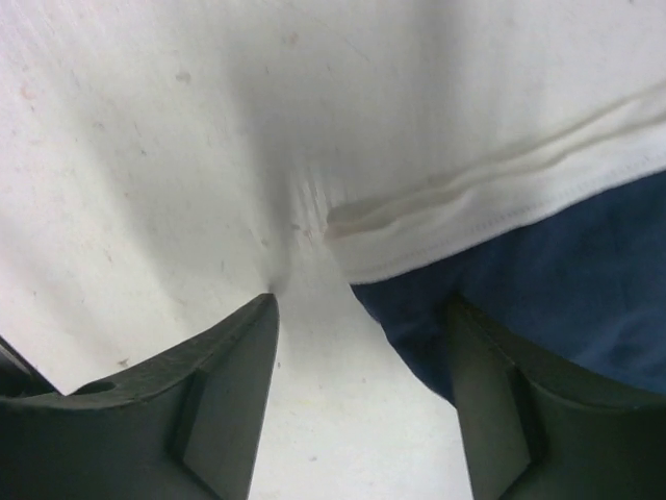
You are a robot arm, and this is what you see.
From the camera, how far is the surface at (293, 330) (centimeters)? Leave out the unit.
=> 16.6
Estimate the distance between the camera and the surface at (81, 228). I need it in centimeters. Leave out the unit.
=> 14.0
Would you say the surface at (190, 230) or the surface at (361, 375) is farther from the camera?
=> surface at (361, 375)
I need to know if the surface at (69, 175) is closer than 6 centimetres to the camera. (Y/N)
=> N
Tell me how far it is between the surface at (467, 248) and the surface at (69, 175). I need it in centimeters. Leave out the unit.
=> 11.3
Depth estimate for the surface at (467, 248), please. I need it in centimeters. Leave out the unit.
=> 12.9
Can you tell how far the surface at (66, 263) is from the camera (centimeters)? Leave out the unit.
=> 15.0
